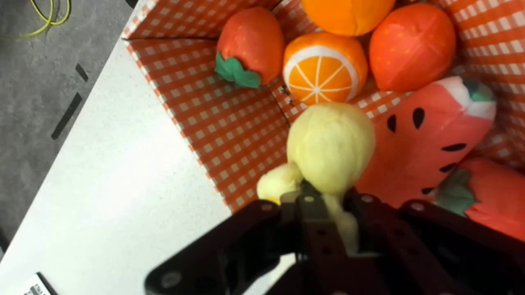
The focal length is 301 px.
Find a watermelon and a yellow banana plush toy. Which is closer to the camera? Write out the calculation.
Watermelon: pixel (430, 135), depth ~ 16.4 cm
Yellow banana plush toy: pixel (330, 145), depth ~ 14.1 cm
Depths: 14.1 < 16.4
Closer to the camera: yellow banana plush toy
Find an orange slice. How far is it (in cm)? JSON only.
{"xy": [323, 69], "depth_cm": 18.6}
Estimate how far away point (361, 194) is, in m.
0.13
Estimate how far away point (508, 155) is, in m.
0.19
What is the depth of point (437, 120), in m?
0.16
